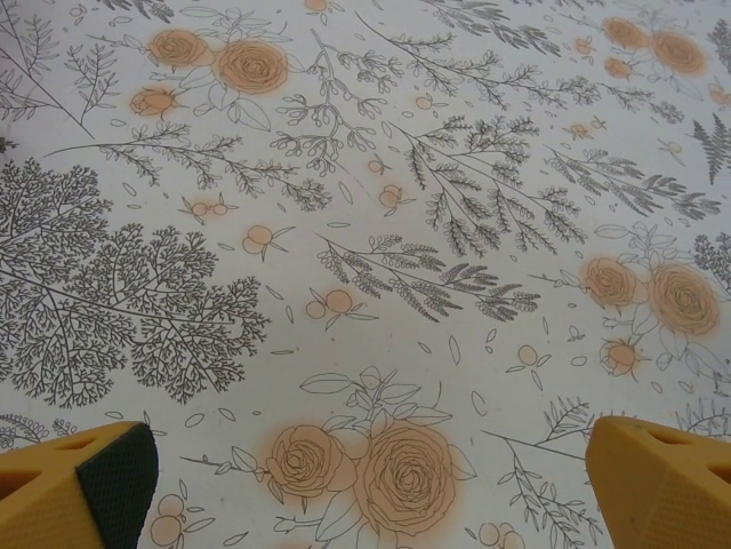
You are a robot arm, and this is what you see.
Prompt: Give me the depth of point (234, 470).
(A) 0.253 m
(B) 0.169 m
(C) 0.377 m
(D) 0.114 m
Response: B

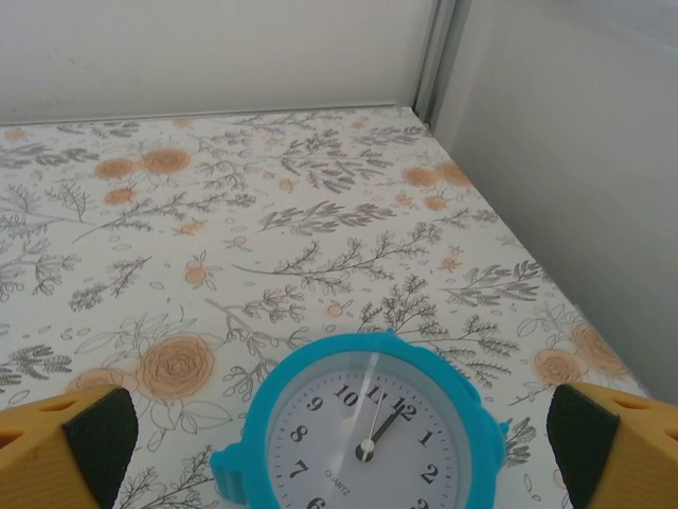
Prompt: Give me the depth of point (85, 81).
(A) 0.252 m
(B) 0.413 m
Response: B

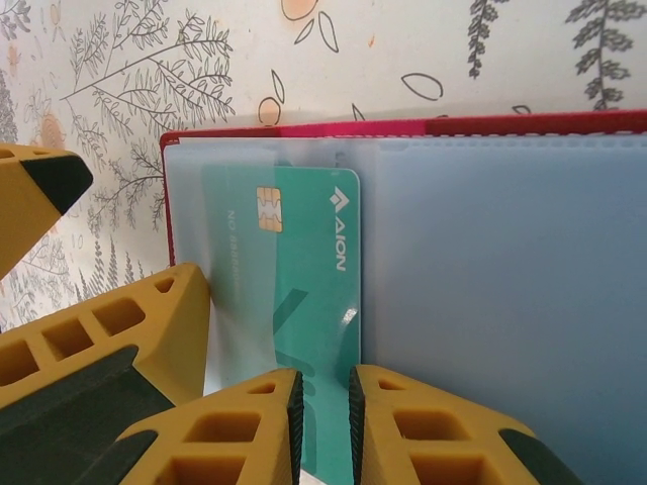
Prompt: Give me the depth of point (241, 278).
(A) 0.172 m
(B) 0.118 m
Response: B

